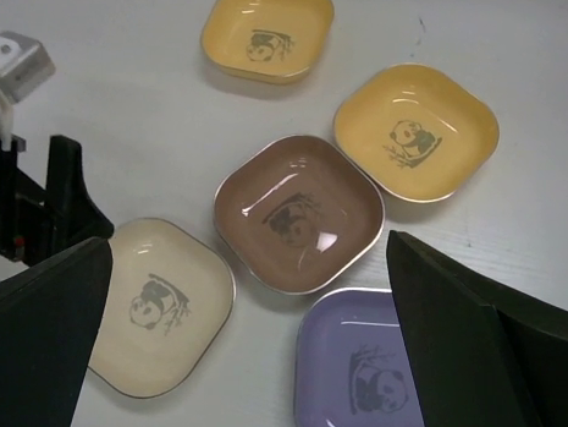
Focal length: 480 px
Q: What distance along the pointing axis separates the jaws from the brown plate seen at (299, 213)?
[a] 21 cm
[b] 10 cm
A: [a] 21 cm
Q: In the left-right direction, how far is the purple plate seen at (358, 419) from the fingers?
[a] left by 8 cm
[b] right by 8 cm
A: [b] right by 8 cm
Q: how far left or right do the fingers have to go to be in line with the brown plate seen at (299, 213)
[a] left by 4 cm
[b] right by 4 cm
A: [b] right by 4 cm
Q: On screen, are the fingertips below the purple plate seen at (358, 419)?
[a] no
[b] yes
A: [a] no
